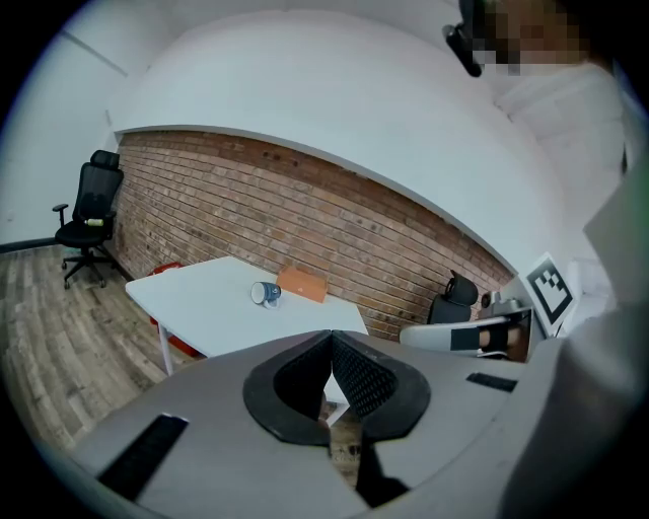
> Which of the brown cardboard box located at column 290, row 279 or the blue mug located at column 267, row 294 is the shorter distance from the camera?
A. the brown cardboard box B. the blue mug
B
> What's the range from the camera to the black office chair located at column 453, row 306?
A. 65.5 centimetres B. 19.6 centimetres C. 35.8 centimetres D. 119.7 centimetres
A
